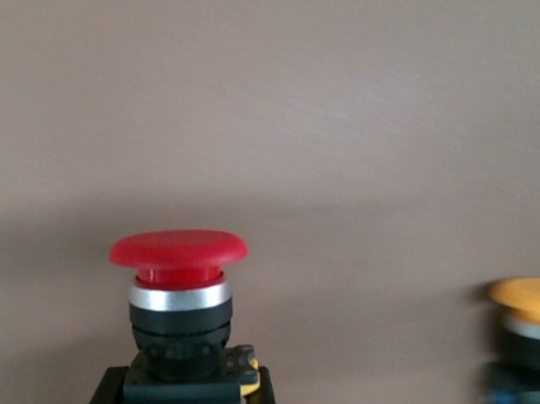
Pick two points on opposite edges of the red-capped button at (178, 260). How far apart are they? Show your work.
Real size ~ 3.5 cm
Endpoints: (111, 260), (235, 260)
Apparent size = 235 - 111 = 124 px
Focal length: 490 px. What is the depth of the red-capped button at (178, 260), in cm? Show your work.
Depth = focal length * real size / apparent size = 490 * 3.5 / 124 = 13.8 cm
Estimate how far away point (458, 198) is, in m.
0.212
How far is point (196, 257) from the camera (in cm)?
13.0
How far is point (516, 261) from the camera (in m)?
0.213
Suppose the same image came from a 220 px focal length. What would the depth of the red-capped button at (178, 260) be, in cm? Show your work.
Depth = focal length * real size / apparent size = 220 * 3.5 / 124 = 6.2 cm
